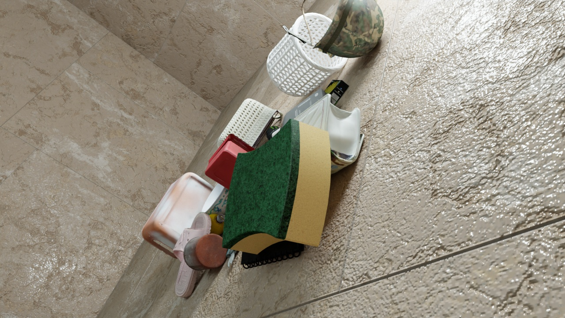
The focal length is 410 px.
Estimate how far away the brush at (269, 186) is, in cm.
72.5
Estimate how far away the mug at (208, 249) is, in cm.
106.5
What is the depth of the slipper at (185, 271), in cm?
113.5
